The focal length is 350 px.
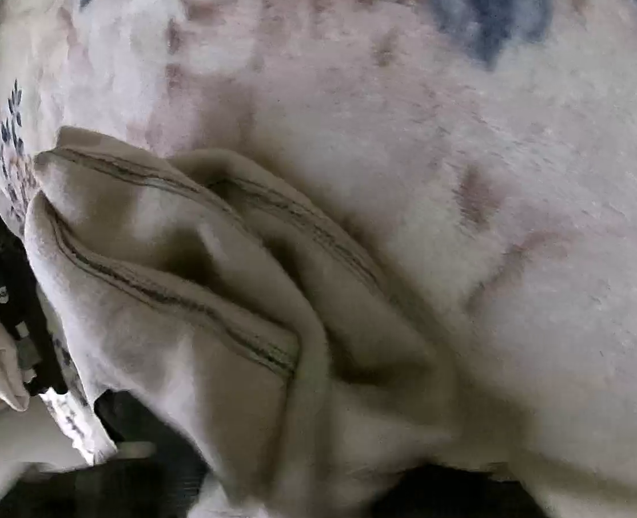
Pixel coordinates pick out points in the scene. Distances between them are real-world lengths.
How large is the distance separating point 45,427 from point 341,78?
2.71 metres

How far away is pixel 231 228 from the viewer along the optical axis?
76 mm

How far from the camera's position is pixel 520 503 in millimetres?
58

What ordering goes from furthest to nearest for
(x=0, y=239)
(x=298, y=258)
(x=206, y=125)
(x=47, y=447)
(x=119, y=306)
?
(x=47, y=447) → (x=0, y=239) → (x=206, y=125) → (x=298, y=258) → (x=119, y=306)

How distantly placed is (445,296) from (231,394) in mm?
55

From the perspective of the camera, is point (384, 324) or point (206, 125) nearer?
point (384, 324)

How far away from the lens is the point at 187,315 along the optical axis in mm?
68

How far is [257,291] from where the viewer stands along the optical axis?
0.252 feet

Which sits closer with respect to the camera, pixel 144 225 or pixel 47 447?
pixel 144 225

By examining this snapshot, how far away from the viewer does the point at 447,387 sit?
0.272 feet

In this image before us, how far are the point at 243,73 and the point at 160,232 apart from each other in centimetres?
5.6

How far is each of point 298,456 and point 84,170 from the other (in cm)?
8.4

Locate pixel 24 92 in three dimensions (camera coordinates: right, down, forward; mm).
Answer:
(-245, -157, 203)

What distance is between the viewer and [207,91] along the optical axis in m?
0.10

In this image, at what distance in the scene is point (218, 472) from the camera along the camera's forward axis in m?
0.07

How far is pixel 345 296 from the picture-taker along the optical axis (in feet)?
0.28

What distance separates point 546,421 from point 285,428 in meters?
0.07

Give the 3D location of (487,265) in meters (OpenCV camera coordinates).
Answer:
(0.039, 0.001, 0.074)

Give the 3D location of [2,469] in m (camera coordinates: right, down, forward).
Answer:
(-2.055, 1.372, 1.300)

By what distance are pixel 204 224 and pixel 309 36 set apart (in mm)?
56

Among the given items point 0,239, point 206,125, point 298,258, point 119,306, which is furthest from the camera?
point 0,239

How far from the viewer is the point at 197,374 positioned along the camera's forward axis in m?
0.07
